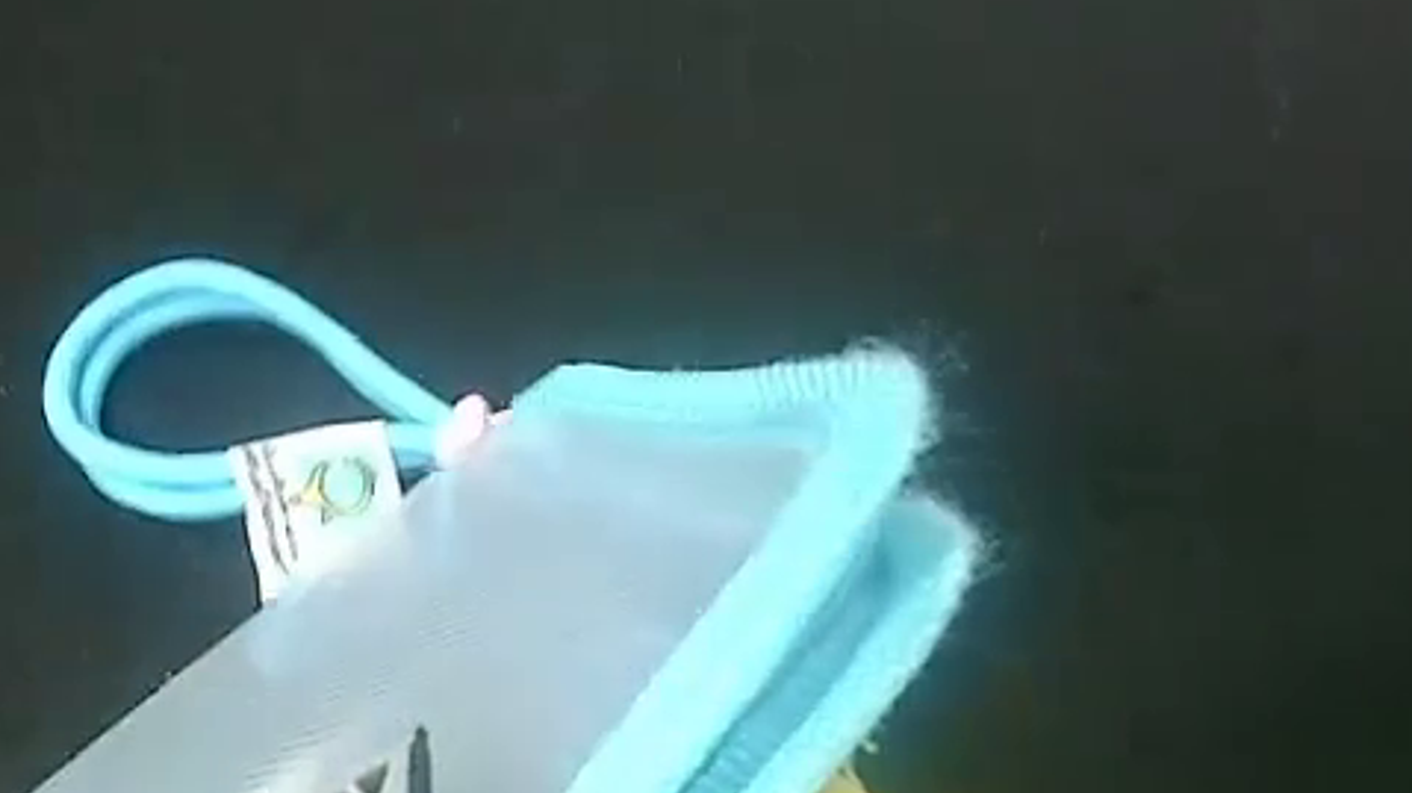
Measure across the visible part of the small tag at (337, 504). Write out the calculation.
Actual size ≈ 3.2 cm
Edges: (245, 525), (398, 491)
Size in the image = sqrt((398 - 245)^2 + (525 - 491)^2) = 157 px
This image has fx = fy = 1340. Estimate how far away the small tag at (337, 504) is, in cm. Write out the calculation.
Depth = focal length * actual size / size in the image = 1340 * 3.2 / 157 = 27.3 cm
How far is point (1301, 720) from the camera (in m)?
0.26
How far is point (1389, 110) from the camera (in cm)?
32.9
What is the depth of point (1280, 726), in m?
0.26
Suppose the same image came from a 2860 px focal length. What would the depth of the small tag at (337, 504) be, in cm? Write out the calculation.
Depth = focal length * actual size / size in the image = 2860 * 3.2 / 157 = 58.3 cm
